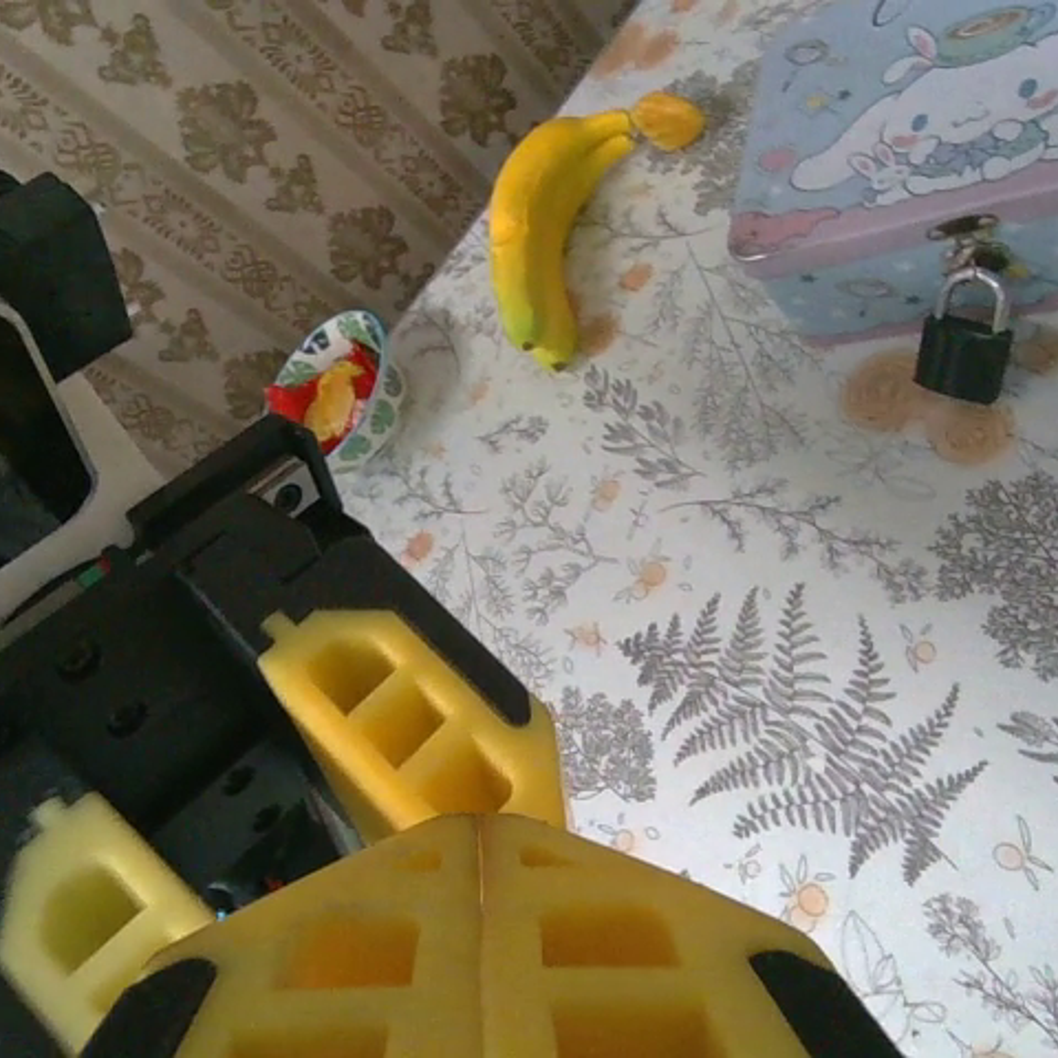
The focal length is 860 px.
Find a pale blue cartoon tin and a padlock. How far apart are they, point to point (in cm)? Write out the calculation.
Pale blue cartoon tin: at (911, 115), depth ≈ 32.3 cm
Padlock: at (964, 353), depth ≈ 32.7 cm
Difference in the image plane ≈ 9.2 cm
Depth difference = 32.7 − 32.3 = 0.4 cm
Straight-line distance = √(difference in the image plane² + depth difference²) = √(9.2² + 0.4²) = 9.2 cm
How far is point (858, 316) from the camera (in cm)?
36.9
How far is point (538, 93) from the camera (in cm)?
68.8
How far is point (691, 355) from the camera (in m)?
0.447
